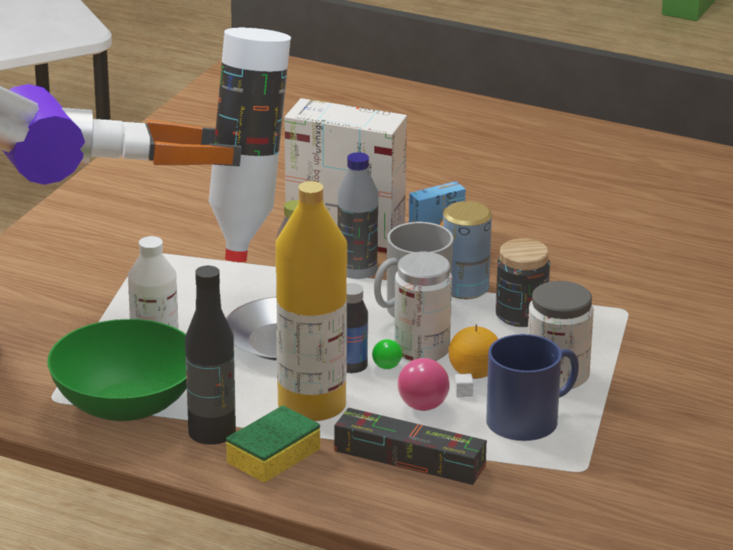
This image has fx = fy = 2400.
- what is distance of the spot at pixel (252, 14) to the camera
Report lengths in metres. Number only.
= 3.99
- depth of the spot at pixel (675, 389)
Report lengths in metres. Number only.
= 3.10
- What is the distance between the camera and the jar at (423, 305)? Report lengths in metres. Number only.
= 3.10
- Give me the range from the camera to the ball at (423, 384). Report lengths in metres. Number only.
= 3.01
